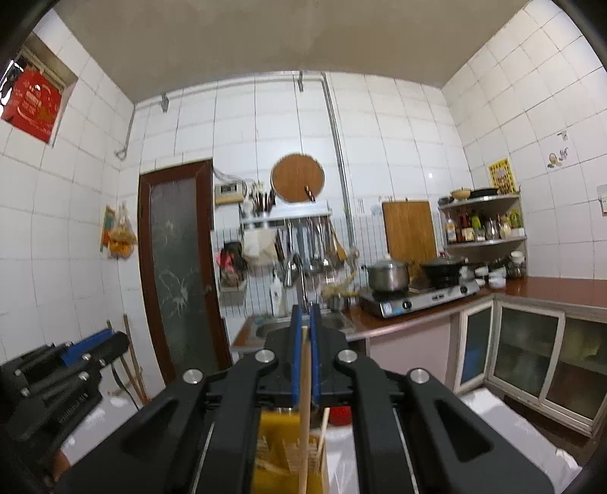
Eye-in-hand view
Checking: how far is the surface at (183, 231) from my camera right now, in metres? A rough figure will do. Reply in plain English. The surface at (183, 231) has a depth from the camera of 1.50 metres.
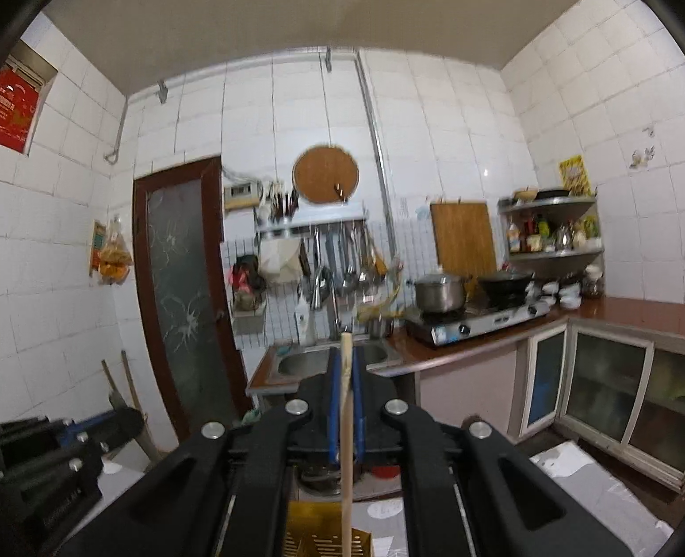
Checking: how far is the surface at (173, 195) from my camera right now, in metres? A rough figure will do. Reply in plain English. The surface at (173, 195) has a depth from the camera of 1.37 metres.
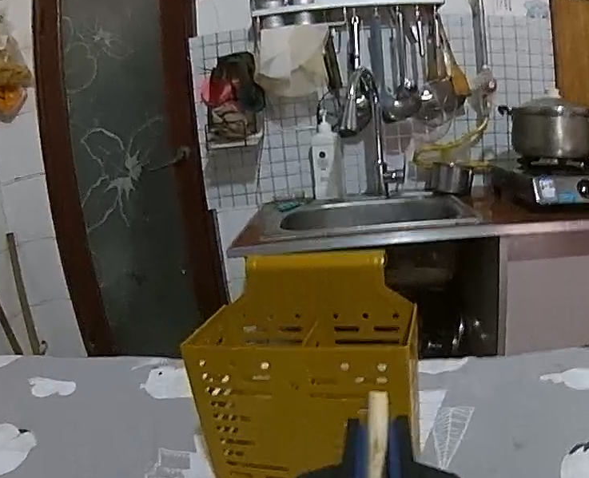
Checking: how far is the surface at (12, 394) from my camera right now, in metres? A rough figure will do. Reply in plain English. The surface at (12, 394) has a depth from the camera of 0.53 metres.
